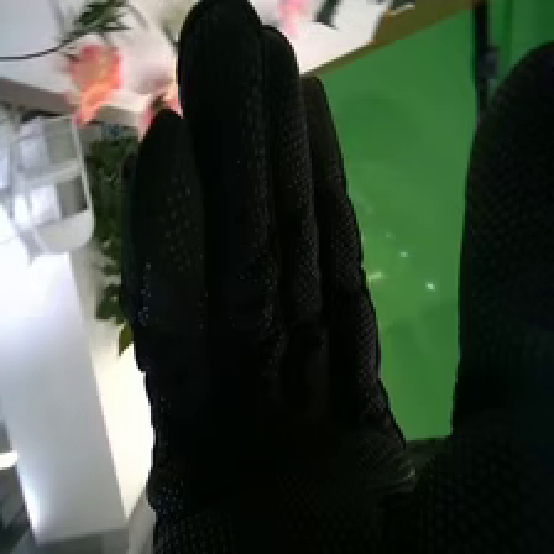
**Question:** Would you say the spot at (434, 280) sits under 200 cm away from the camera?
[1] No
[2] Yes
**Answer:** 2

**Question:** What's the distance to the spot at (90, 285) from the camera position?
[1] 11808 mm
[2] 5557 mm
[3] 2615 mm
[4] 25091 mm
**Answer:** 3

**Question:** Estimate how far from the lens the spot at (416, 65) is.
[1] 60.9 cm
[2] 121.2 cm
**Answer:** 2

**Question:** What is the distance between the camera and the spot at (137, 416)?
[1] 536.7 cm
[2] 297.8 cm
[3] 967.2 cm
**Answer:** 2

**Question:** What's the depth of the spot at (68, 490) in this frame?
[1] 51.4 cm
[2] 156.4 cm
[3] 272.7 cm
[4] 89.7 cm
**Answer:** 3

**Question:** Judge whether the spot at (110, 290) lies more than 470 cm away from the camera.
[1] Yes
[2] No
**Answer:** 2

